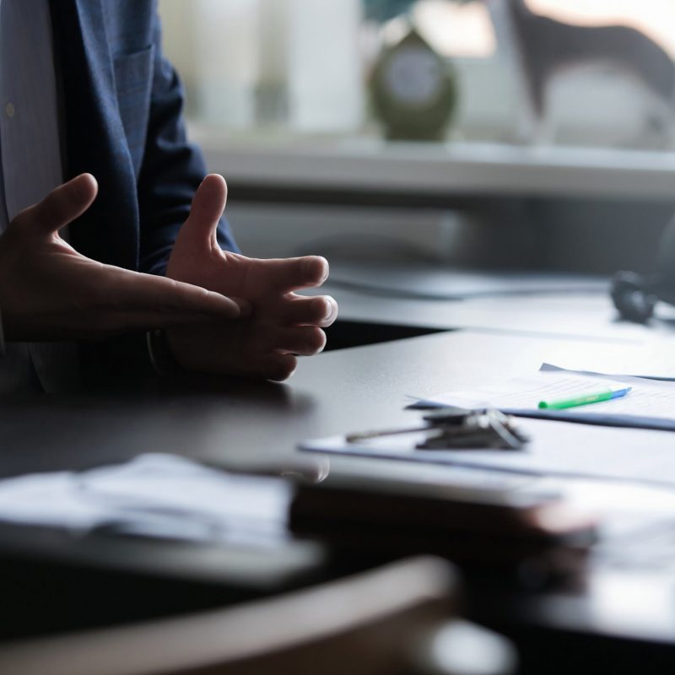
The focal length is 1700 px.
<question>How long is the set of keys @ <460, 431>, as best you can tell, in metres?</question>
<answer>around 0.15m</answer>
<question>Tell me how wide the clock @ <413, 90> is. Measure in metres.</question>
<answer>around 0.18m</answer>
<question>What does the green pen @ <584, 400> measure across, in metres?</question>
<answer>around 0.01m</answer>
